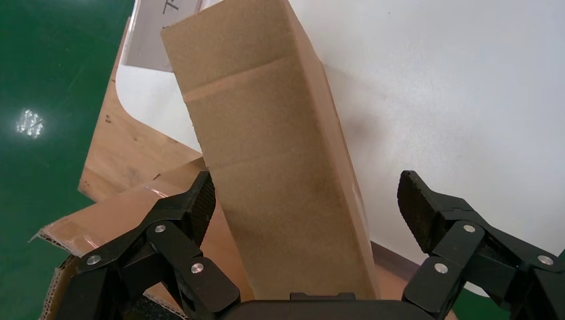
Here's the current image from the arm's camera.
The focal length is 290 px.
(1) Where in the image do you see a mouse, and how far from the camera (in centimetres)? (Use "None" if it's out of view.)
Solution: None
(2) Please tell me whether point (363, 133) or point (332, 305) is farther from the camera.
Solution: point (363, 133)
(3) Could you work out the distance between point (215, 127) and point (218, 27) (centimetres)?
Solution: 4.0 cm
